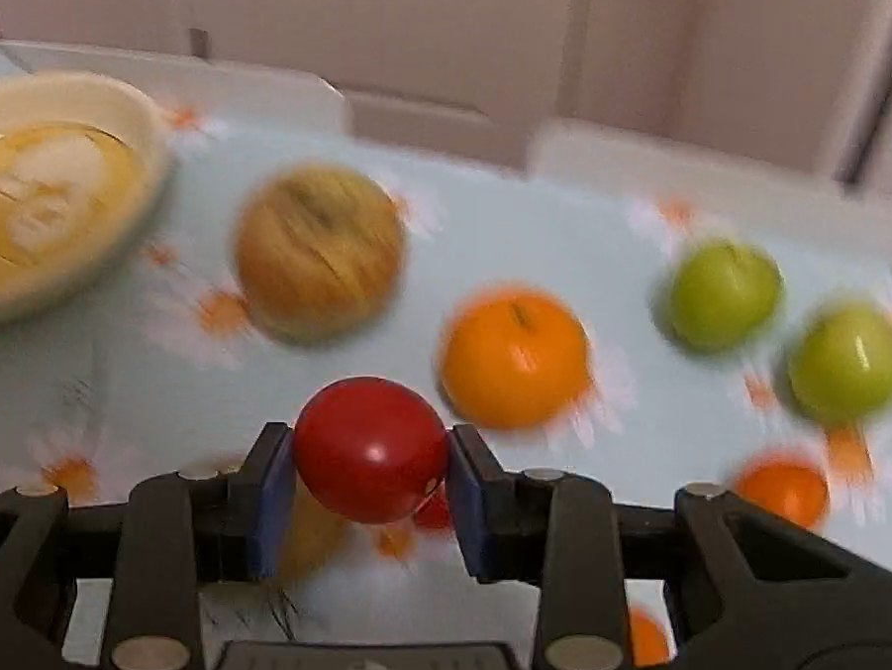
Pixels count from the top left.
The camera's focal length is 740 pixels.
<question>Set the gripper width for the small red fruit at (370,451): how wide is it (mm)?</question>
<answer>29 mm.</answer>
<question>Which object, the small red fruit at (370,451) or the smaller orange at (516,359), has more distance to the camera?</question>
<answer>The smaller orange.</answer>
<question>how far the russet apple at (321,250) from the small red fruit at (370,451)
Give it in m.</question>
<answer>0.157 m.</answer>
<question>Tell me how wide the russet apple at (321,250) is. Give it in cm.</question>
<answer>6.9 cm.</answer>
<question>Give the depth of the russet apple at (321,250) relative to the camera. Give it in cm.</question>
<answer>27.9 cm.</answer>
